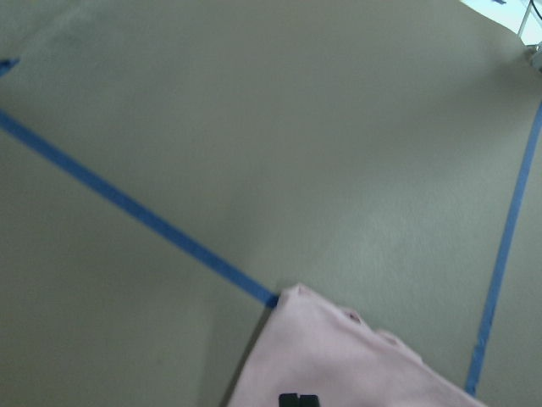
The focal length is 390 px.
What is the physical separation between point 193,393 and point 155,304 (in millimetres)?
59

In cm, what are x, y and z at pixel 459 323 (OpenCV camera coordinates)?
(14.7, 9.2, 30.8)

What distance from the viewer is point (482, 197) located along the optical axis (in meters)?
0.357

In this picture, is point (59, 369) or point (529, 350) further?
point (529, 350)

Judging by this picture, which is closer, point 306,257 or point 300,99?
point 306,257

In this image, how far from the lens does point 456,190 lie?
0.351 meters

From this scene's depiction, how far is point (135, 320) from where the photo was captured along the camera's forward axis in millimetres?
244

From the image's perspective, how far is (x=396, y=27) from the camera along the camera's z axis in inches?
15.67

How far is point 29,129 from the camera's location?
0.264m

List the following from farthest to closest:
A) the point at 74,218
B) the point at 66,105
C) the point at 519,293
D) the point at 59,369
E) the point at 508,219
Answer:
the point at 508,219 → the point at 519,293 → the point at 66,105 → the point at 74,218 → the point at 59,369

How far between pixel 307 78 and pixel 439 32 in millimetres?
176

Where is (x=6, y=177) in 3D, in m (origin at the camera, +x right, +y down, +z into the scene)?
(-0.170, -0.018, 0.251)

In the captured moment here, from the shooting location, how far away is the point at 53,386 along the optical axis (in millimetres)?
222

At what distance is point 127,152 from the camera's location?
0.277m

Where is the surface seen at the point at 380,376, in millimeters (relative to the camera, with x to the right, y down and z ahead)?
(76, 120, 275)

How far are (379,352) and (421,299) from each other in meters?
0.056

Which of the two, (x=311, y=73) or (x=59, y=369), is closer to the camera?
(x=59, y=369)

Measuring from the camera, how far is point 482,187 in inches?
14.22

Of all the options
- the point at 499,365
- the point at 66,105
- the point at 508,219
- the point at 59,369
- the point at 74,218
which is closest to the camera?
the point at 59,369

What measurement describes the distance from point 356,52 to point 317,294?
23.2cm

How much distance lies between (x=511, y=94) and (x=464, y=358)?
0.281 m

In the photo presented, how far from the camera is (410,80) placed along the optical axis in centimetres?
38.0

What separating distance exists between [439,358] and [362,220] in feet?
0.383
